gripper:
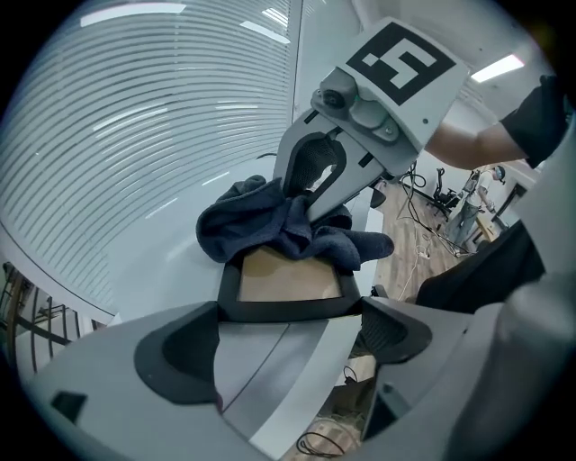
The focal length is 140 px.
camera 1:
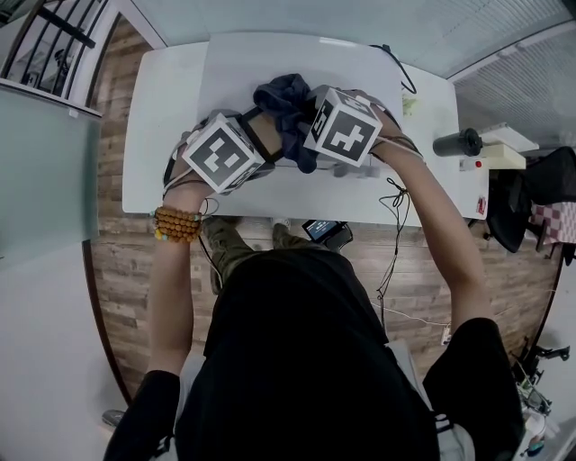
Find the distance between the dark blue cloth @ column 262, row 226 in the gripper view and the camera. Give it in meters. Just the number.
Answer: 0.122
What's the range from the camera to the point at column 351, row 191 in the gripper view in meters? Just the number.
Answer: 0.106
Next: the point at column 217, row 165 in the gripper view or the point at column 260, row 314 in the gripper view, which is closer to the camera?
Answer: point at column 260, row 314 in the gripper view
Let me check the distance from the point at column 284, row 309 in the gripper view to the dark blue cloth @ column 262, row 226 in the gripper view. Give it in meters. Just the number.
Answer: 0.073
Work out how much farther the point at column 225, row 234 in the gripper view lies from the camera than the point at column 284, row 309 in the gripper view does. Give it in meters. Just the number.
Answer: 0.025
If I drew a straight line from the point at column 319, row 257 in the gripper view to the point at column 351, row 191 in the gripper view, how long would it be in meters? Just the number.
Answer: 0.065
